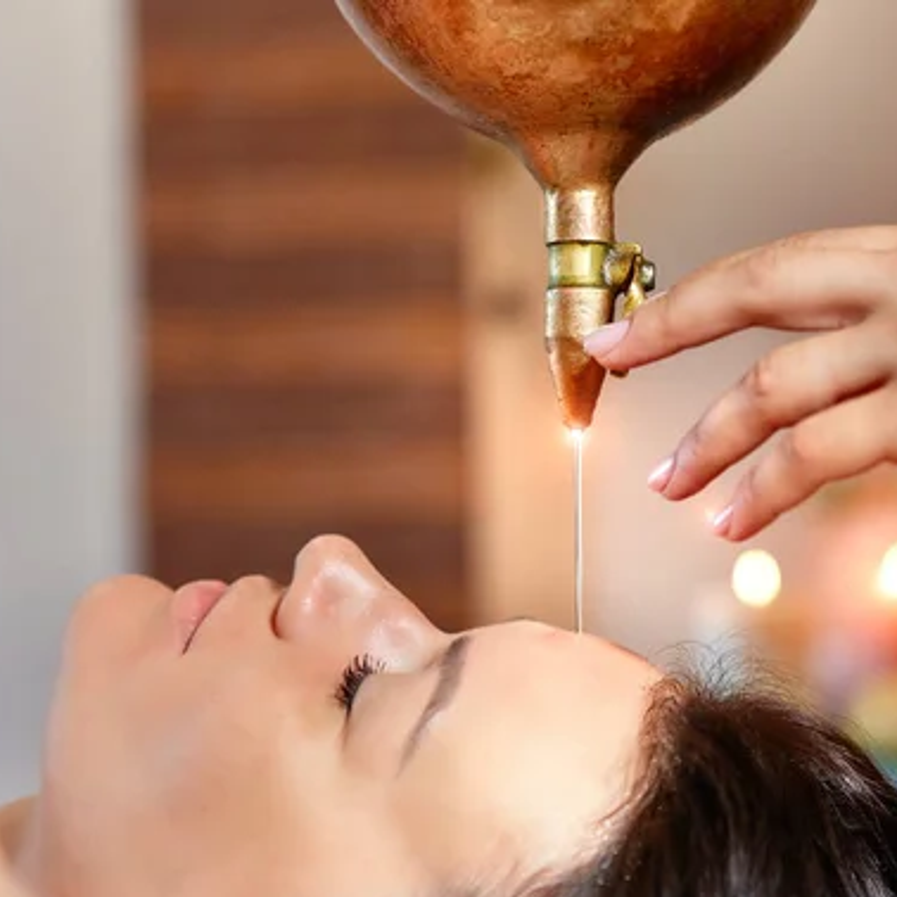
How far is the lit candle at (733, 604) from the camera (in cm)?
264.6
